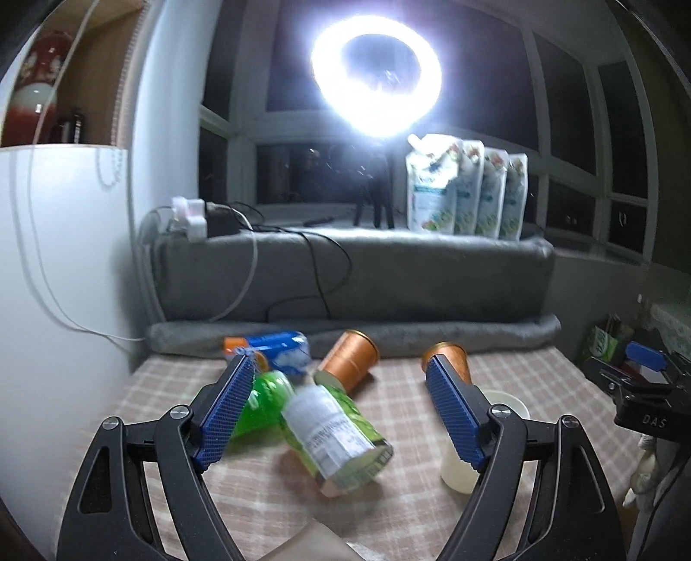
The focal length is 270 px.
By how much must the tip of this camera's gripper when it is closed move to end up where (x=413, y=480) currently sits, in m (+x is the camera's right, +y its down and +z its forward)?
(0.079, 0.174, 0.093)

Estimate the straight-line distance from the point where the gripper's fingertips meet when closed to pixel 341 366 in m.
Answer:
0.228

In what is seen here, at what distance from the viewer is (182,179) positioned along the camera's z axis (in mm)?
577

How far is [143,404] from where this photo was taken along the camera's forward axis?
0.941 ft

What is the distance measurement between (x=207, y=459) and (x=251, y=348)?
1.035 feet

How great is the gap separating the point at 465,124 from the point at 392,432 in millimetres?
1370

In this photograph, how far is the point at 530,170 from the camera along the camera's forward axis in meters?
1.102

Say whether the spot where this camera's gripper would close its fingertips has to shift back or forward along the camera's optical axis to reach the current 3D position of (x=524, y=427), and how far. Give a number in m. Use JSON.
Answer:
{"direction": "back", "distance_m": 0.071}

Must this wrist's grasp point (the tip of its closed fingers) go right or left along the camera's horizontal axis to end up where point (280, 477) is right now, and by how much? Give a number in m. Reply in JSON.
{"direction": "left", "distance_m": 0.065}

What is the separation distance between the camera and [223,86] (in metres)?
0.828

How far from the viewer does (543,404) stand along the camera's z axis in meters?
0.298

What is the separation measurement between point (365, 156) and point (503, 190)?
33.5cm

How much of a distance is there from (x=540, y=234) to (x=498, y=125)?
66.8 cm

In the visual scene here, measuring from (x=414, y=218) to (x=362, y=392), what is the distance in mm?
391

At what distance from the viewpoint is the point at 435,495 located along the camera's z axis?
0.200m

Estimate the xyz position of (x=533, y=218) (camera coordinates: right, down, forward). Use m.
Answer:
(1.141, -0.407, 1.231)

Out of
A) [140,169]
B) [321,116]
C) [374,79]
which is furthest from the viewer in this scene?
[321,116]

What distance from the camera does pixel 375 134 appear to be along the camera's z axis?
0.477m

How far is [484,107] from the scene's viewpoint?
3.298 ft

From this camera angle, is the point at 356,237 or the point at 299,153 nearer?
the point at 356,237

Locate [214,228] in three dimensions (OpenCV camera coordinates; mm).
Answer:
(-221, -104, 423)

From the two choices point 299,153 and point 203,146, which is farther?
point 299,153

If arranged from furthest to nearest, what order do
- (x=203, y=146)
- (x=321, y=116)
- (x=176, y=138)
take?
(x=321, y=116), (x=203, y=146), (x=176, y=138)

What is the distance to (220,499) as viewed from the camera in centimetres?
18.4

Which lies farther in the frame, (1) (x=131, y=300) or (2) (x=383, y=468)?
(1) (x=131, y=300)

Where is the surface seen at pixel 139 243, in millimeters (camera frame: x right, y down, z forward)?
(-404, -87, 418)

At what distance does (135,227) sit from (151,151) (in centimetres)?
17.7
